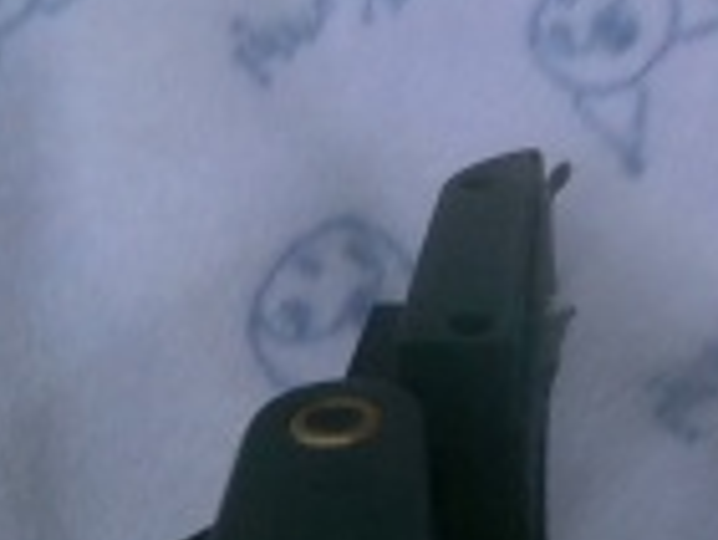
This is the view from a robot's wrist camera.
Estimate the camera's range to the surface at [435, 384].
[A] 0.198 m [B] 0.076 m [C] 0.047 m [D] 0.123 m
B
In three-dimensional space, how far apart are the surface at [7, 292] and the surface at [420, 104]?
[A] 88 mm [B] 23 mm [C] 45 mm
C
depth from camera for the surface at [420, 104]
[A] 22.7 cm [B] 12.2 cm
B
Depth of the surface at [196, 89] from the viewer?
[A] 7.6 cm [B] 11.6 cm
B
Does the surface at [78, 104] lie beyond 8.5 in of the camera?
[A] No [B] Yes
A
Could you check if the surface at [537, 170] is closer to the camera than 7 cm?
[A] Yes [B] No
B
